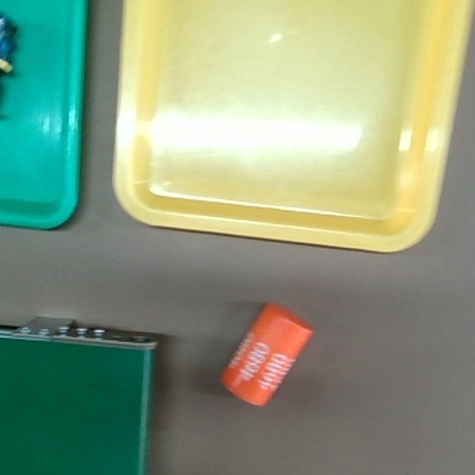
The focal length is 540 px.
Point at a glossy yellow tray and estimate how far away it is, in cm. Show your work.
Pixel: (289, 98)
Endpoints: (119, 93), (453, 114)
Apparent span = sqrt((453 - 119)^2 + (114 - 93)^2) = 335 px
Physical span ≈ 26.8 cm
Distance from the camera = focal length * physical span / apparent span = 540 * 26.8 / 335 = 43.2 cm
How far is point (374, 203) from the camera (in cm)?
47.1
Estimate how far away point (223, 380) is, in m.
0.479
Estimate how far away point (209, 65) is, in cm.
44.9
